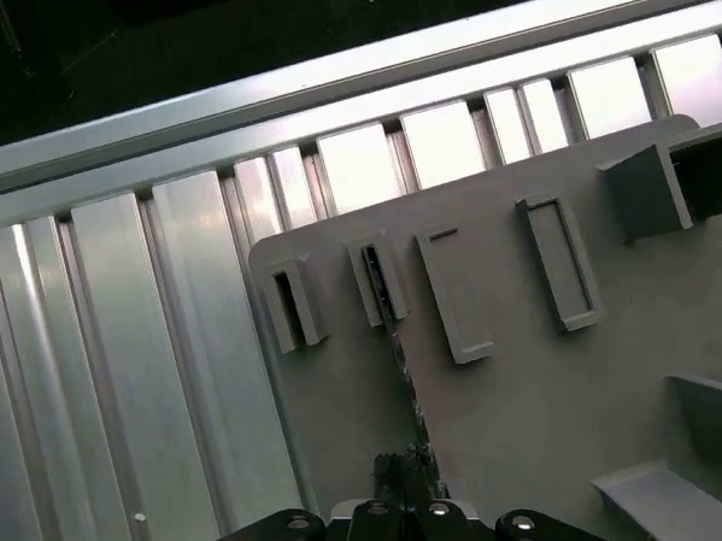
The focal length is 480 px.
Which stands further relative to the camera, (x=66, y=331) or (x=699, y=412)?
(x=66, y=331)

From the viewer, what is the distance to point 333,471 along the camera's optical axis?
208 millimetres

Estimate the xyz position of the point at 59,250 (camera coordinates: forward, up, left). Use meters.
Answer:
(0.220, 0.009, 0.139)

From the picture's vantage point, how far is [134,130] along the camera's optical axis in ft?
0.723

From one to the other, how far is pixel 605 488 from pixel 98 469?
22.3 centimetres

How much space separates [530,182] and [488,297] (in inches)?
2.11

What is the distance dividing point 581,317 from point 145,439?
7.79 inches

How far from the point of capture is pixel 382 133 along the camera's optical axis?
0.715 feet

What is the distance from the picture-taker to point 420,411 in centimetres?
20.4

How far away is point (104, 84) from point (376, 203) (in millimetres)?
1065

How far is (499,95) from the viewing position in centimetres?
21.7

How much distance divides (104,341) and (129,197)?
0.067 metres

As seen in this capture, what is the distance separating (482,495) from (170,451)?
14.0 centimetres

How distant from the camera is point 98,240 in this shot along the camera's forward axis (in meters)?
0.220

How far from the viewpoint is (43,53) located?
1.041m

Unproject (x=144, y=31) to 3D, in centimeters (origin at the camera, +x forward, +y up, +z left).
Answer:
(104.3, 52.3, 47.5)

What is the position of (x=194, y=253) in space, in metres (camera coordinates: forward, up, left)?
(0.219, 0.008, 0.076)

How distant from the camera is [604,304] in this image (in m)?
0.205

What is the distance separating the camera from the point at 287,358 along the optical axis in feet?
0.691
